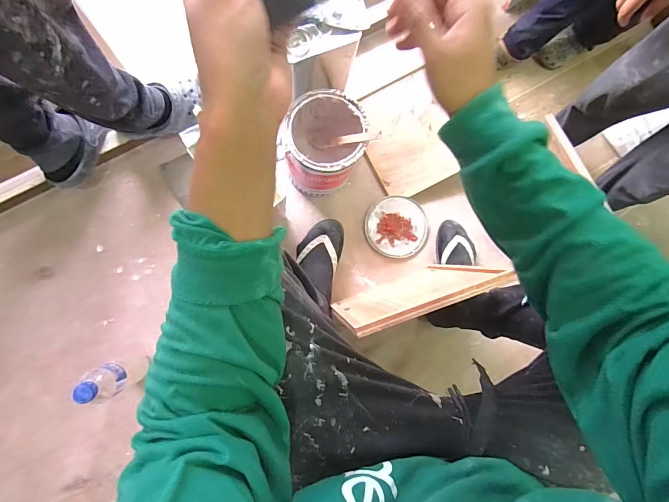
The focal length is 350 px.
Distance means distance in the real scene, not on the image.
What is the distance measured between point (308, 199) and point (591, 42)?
1.180 metres

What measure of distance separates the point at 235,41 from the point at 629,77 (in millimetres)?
901

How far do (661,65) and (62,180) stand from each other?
1197mm

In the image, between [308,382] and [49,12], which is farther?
[49,12]

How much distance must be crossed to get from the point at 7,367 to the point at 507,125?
37.52 inches

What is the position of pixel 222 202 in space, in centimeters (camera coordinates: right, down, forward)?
(-7.9, -3.4, 24.5)

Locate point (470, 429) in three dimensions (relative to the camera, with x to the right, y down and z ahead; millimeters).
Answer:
(164, 215, 422)

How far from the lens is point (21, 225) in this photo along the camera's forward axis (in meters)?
0.753

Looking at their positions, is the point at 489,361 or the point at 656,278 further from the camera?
the point at 489,361

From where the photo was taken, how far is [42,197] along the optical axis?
0.743m

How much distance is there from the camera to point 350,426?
38.4 centimetres

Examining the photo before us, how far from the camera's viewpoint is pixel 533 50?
3.987 feet

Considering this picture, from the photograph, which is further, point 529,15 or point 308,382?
point 529,15

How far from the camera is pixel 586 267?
0.309 m

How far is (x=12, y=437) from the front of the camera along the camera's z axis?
68.3 cm

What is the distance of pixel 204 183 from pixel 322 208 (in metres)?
0.618

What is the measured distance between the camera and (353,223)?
0.855 meters

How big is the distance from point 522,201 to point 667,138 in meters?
0.804

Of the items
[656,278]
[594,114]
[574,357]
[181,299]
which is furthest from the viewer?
[594,114]

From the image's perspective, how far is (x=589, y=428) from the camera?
1.037 feet

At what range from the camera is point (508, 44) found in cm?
116.8

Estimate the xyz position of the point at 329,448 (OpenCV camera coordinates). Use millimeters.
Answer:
(-6, 213, 378)

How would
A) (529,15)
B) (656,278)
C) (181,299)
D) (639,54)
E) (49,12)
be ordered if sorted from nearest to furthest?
(181,299) → (656,278) → (49,12) → (639,54) → (529,15)
